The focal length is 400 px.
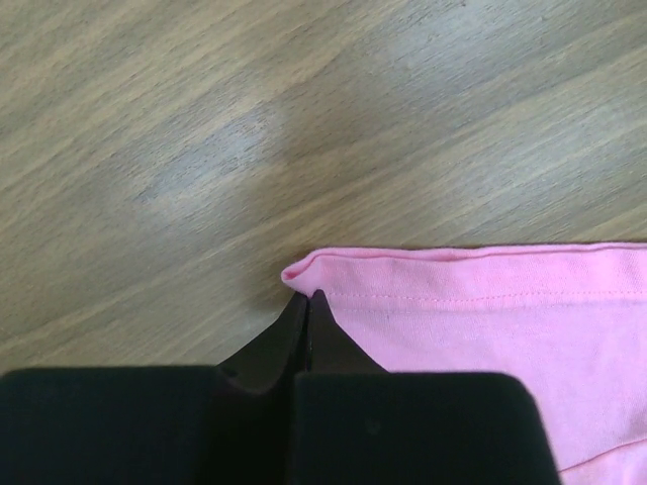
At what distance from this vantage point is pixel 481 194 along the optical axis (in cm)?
14.3

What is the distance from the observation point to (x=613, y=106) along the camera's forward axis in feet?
0.441

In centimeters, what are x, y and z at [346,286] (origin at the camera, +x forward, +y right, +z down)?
(15.2, 0.8, 1.5)

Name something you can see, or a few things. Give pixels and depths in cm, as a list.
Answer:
- sleeve hem (485, 278): 15.4 cm

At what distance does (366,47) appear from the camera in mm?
124

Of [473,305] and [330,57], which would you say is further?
[473,305]

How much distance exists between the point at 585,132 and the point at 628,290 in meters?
0.068

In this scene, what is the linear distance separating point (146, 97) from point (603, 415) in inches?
9.09

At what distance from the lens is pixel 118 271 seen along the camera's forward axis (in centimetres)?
14.6

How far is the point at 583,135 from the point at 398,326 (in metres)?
0.096

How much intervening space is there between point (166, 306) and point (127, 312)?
1.5cm

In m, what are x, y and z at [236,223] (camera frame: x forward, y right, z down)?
(0.142, -0.033, -0.009)

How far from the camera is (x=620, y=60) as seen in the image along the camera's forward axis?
0.129 metres

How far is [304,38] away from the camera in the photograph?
4.83 inches

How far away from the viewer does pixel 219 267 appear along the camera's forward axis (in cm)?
14.8

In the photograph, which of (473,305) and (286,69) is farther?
(473,305)

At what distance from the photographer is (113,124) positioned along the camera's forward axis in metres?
0.129

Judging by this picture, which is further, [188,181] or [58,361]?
[58,361]
